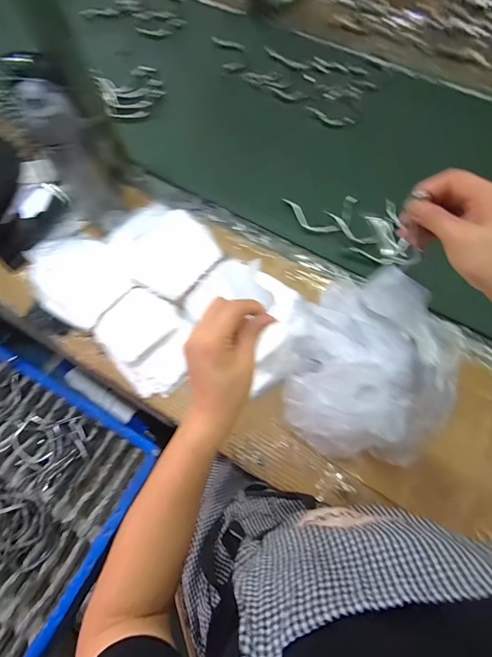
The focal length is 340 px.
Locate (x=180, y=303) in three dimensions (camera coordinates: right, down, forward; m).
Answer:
(-0.101, -0.040, 0.522)

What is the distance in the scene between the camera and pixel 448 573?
0.229 meters

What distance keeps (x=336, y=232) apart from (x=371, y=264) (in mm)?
84

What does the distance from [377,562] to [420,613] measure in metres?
0.044

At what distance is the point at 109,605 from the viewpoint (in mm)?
292

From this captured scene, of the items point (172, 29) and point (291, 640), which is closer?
point (291, 640)

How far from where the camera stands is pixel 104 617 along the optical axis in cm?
28.7

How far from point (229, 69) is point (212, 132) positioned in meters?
0.172

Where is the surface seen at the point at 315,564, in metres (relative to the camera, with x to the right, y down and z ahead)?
(0.053, 0.178, 0.259)

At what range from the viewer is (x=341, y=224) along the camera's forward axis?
57.3cm

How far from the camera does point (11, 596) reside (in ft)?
2.006

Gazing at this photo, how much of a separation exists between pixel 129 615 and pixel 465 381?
508 mm

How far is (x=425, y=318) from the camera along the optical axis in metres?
0.425

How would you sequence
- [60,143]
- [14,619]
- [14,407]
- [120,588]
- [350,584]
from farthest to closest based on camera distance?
[14,407]
[14,619]
[60,143]
[120,588]
[350,584]

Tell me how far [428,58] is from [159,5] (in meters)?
0.626

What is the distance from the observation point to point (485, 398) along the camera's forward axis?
19.57 inches

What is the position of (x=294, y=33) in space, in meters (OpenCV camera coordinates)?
(0.107, -0.651, 0.740)

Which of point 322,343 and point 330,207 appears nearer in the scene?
point 322,343

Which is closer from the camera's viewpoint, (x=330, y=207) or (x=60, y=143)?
(x=60, y=143)

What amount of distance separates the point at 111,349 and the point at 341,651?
0.432 meters

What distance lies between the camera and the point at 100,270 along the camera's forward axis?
1.783 feet

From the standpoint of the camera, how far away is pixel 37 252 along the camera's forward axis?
0.534m

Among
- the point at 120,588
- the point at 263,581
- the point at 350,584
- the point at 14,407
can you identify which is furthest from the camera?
the point at 14,407
